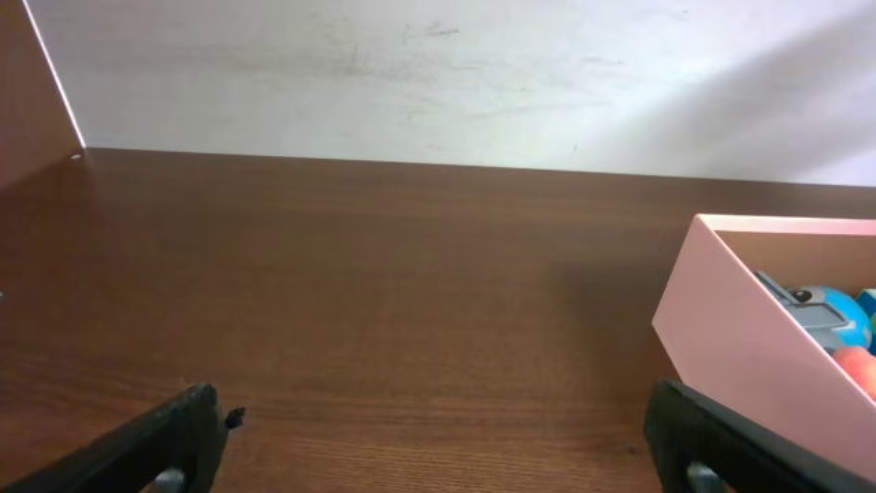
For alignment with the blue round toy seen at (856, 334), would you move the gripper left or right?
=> The blue round toy seen at (856, 334)? right.
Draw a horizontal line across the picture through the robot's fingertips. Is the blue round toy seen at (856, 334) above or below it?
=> The blue round toy seen at (856, 334) appears above the robot's fingertips in the picture.
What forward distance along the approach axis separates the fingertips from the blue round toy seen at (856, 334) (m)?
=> Around 0.17 m to go.
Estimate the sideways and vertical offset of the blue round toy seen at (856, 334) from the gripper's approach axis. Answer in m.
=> Go 0.27 m right and 0.11 m down.
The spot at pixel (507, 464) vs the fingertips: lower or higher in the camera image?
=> The spot at pixel (507, 464) is lower in the camera image.
